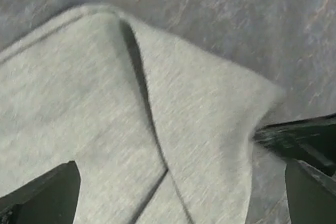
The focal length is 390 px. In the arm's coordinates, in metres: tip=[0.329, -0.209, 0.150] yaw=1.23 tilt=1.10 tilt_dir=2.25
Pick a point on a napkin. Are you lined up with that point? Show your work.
Napkin: at (60, 140)
Where the gripper would land, going straight down: (26, 150)
Error right in the image: about 0.024 m
Error up in the image: about 0.005 m
Image right, in the arm's axes = (cos(yaw), sin(yaw)) = (cos(1.23), sin(1.23)) = (0.334, 0.942)
Image up, in the arm's axes = (-sin(yaw), cos(yaw)) = (-0.942, 0.334)
Move = error right * image right + error up * image up = 0.024 * (0.334, 0.942) + 0.005 * (-0.942, 0.334) = (0.003, 0.024) m
New position = tip + move = (0.329, -0.209) + (0.003, 0.024) = (0.332, -0.185) m
Length of the move = sqrt(0.003^2 + 0.024^2) = 0.024 m
Lined up (within 0.02 m)? 0.024 >= 0.02, so no
